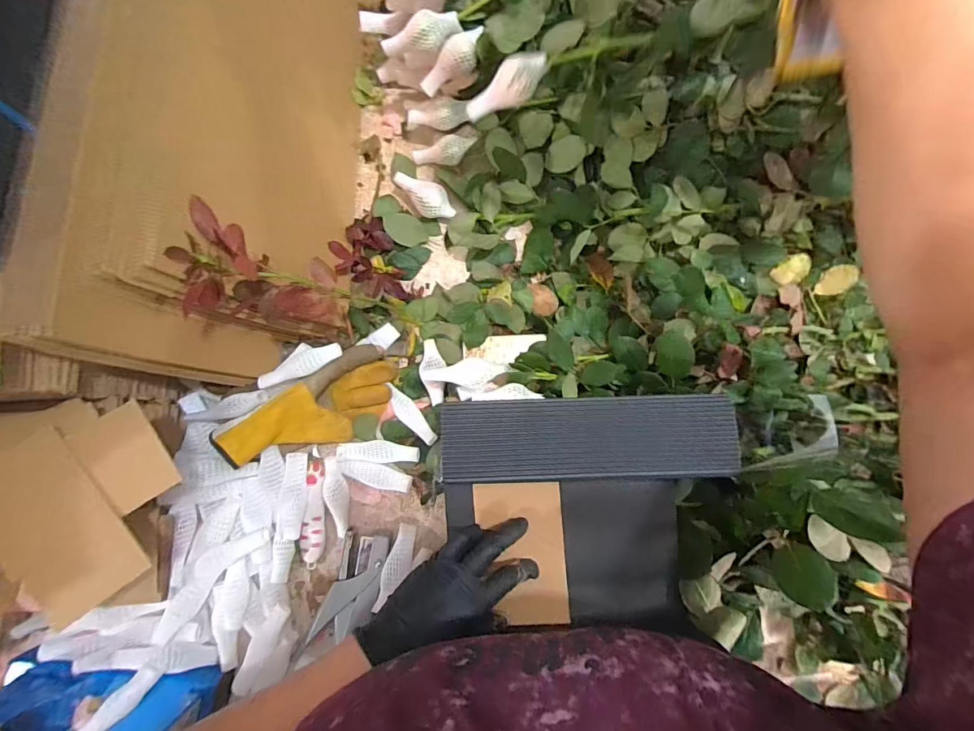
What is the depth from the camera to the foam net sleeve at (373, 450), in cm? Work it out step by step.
Opposite edges: (335, 452), (419, 452)
Physical span across the view ≈ 9.4 cm
Span in pixels = 419 - 335 = 84 px
Focal length ≈ 430 px
Distance = focal length * physical span / span in pixels = 430 * 9.4 / 84 = 48.1 cm
